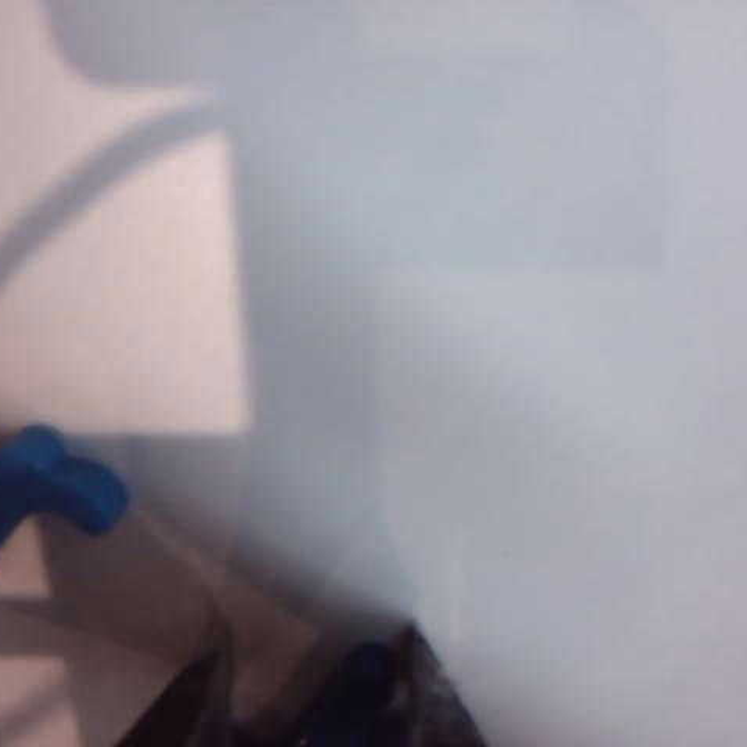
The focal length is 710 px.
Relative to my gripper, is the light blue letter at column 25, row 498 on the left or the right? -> left
